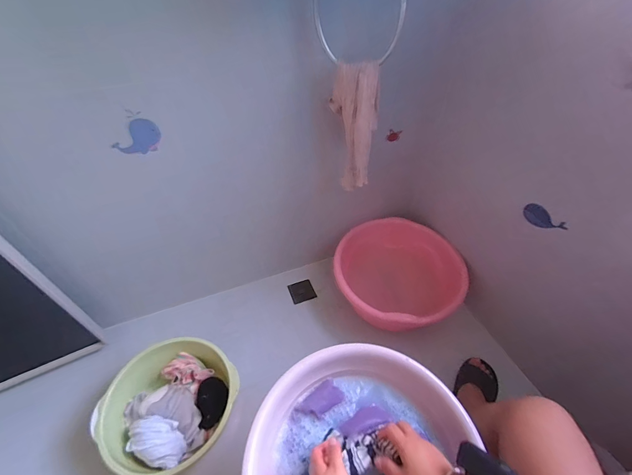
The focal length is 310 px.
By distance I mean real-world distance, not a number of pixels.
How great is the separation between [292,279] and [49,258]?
2.506ft

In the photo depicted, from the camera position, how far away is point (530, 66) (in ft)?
3.019

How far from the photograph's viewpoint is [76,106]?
751 millimetres

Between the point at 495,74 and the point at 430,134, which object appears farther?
the point at 430,134

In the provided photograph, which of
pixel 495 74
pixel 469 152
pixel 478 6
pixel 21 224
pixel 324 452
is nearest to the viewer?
pixel 324 452

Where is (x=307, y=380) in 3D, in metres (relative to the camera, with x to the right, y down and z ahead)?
(-0.018, 0.295, 0.638)

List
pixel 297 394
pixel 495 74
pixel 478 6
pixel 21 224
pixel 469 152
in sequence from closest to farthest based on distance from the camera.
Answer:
pixel 297 394
pixel 21 224
pixel 478 6
pixel 495 74
pixel 469 152

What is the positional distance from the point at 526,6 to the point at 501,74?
0.215 meters

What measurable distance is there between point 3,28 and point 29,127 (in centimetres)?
19.6

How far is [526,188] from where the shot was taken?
40.99 inches

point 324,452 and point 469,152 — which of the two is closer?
point 324,452

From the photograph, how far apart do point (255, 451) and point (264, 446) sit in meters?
0.033

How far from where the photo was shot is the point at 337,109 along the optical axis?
0.827 m

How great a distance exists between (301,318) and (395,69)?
1.023 m

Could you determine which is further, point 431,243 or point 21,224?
point 431,243

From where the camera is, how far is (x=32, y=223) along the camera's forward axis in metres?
0.794

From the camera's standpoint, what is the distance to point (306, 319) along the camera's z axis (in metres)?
1.242

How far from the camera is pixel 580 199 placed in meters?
0.887

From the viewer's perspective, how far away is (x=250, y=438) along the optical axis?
538mm

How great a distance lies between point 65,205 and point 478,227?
1372 millimetres

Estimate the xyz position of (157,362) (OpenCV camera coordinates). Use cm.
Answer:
(-52.8, 41.4, 103.0)

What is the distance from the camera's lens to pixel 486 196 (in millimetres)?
1207

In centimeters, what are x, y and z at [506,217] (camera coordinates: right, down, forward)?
(67.7, -7.0, 110.0)
